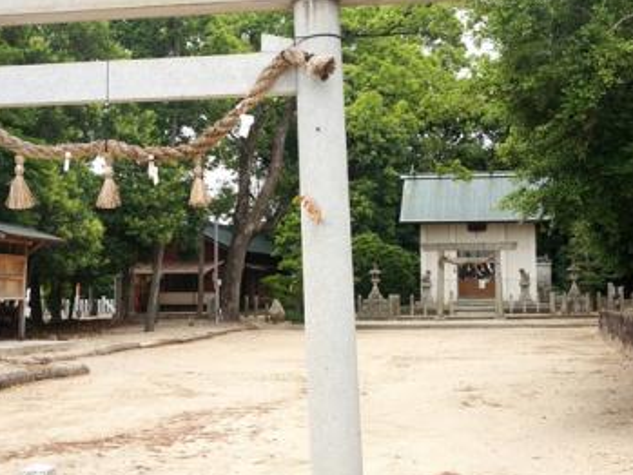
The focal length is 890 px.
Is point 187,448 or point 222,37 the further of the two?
point 222,37

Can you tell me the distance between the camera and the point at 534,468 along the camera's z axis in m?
9.02

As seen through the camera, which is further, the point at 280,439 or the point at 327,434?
the point at 280,439

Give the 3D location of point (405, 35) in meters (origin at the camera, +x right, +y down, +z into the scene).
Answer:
(3.00, -6.82, 29.73)

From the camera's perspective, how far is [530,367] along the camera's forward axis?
17.2 metres

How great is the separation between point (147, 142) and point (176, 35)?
476cm

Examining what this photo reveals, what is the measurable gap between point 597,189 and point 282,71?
21.5ft

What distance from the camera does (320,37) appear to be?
610cm

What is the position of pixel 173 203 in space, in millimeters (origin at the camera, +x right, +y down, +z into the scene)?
(-4725, -1122, 29664)

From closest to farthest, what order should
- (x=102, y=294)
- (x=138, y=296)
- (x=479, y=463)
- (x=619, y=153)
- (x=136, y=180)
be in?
(x=479, y=463) → (x=619, y=153) → (x=136, y=180) → (x=138, y=296) → (x=102, y=294)

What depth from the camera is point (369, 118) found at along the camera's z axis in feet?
97.3

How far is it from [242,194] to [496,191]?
10444mm

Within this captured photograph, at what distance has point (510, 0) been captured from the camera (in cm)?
1150

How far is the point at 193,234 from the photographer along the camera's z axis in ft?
114

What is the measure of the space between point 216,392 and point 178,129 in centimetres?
1922

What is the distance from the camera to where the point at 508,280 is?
35.8 metres

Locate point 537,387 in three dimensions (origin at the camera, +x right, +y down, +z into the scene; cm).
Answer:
(363, 245, 1461)

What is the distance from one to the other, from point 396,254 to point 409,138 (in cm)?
554

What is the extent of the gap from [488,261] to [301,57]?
29.3m

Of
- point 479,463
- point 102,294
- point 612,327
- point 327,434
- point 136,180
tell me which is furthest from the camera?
point 102,294

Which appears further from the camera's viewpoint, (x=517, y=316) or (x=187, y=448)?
(x=517, y=316)

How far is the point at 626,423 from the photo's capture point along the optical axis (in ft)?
37.2

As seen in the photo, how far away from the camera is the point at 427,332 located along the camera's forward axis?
91.6 feet
